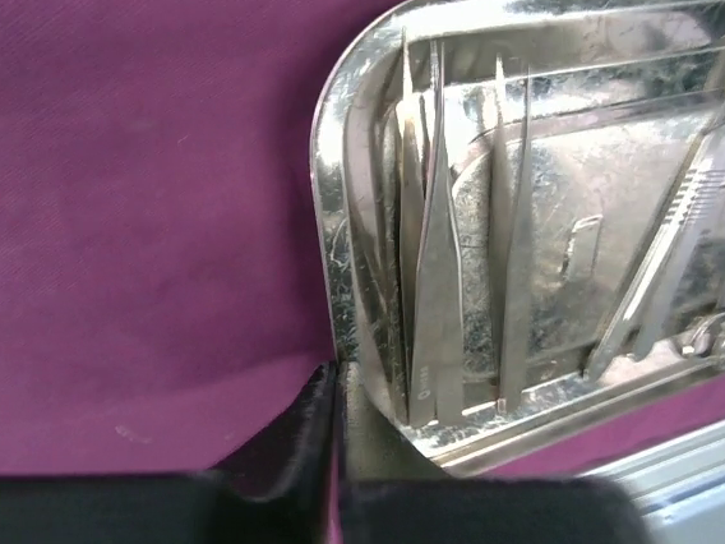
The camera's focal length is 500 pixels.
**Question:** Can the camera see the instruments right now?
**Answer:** yep

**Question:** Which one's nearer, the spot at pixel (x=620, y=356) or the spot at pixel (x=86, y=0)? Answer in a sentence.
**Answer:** Looking at the spot at pixel (x=620, y=356) and the spot at pixel (x=86, y=0), the camera sits closer to the spot at pixel (x=86, y=0).

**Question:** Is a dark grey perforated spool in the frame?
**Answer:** nope

